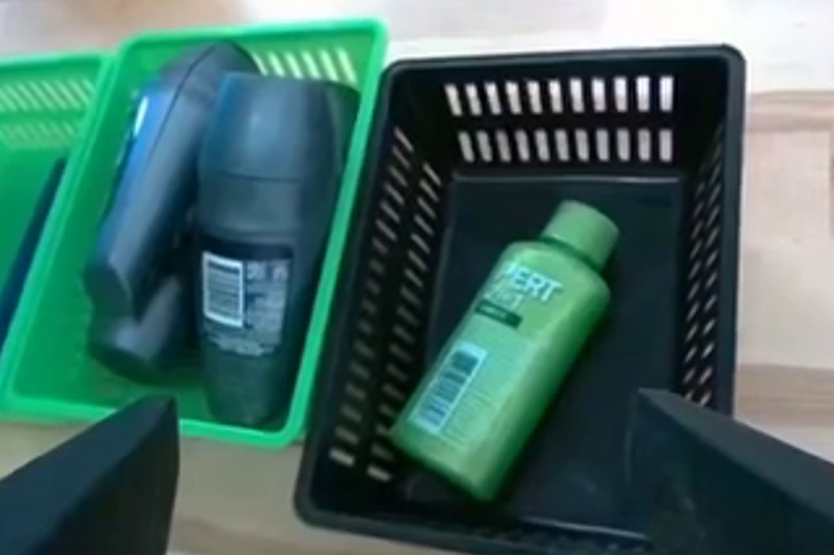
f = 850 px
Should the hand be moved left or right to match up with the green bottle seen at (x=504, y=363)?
right
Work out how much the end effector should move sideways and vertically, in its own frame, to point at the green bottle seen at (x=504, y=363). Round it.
right 4 cm, down 6 cm
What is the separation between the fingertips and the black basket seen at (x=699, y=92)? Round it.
20 cm
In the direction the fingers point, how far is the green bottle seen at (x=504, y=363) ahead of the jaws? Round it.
14 cm
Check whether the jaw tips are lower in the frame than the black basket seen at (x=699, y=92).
yes
